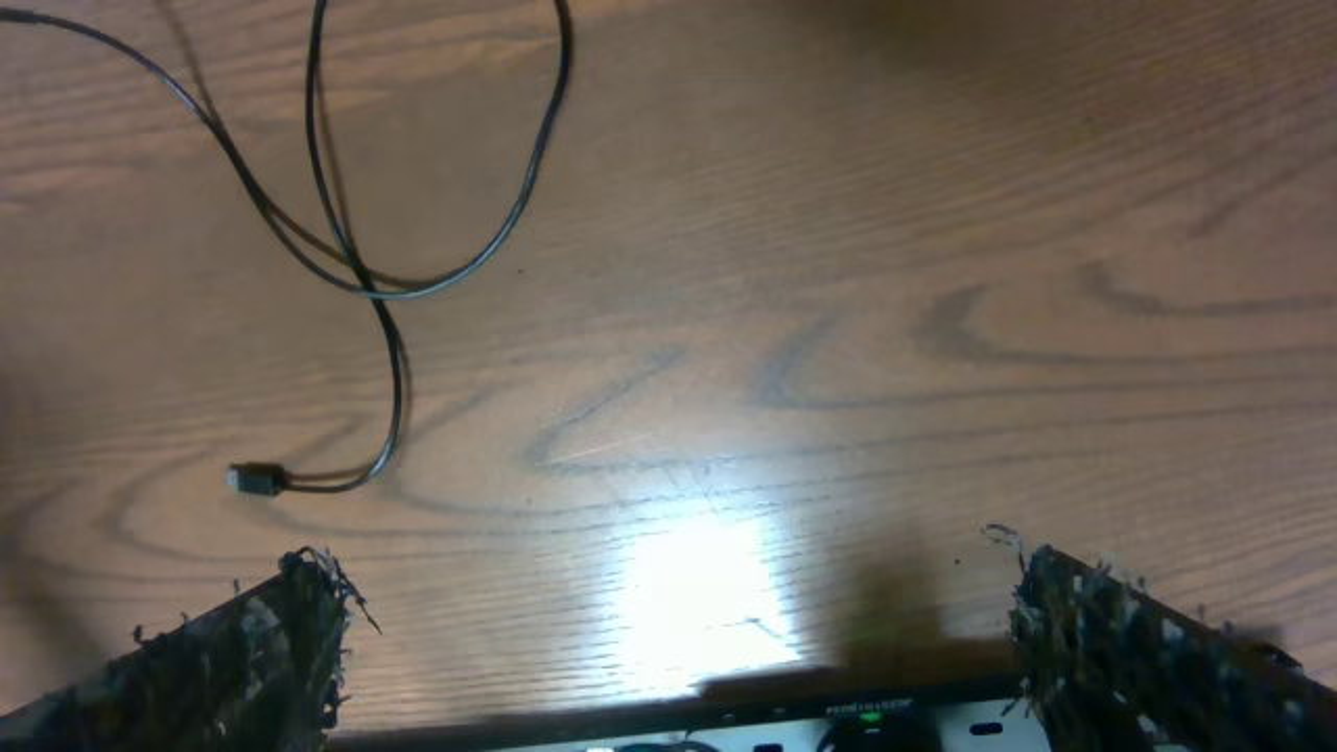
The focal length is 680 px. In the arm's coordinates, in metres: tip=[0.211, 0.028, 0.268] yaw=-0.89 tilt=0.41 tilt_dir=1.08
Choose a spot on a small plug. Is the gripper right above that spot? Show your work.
Small plug: at (257, 479)
Where the gripper would land: (748, 411)
Gap right in the image ≈ -0.302 m
Gap up in the image ≈ -0.052 m
Image right, in the arm's axes = (cos(yaw), sin(yaw)) = (cos(-0.89), sin(-0.89)) = (0.629, -0.777)
Image up, in the arm's axes = (-sin(yaw), cos(yaw)) = (0.777, 0.629)
Move = gap right · image right + gap up · image up = -0.302 · (0.629, -0.777) + (-0.052) · (0.777, 0.629) = (-0.230, 0.202) m
Target = tip + move = (0.211, 0.028) + (-0.230, 0.202) = (-0.019, 0.230) m
Distance to move = √((-0.230)² + 0.202²) = 0.306 m
Lined up (within 0.02 m)? 0.306 ≥ 0.02, so no
